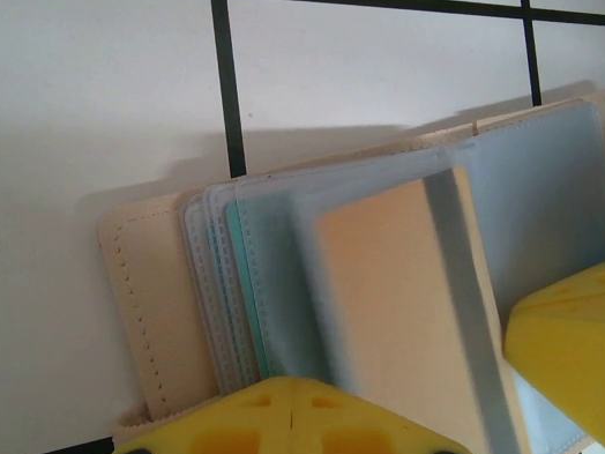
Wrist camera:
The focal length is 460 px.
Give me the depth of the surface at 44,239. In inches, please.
3.6 inches

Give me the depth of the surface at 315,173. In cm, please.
9.9 centimetres

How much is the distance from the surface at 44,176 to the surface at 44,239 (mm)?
13 millimetres

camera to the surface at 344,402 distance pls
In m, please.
0.079 metres

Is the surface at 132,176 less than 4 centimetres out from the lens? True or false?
false

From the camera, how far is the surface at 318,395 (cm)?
8.2 centimetres

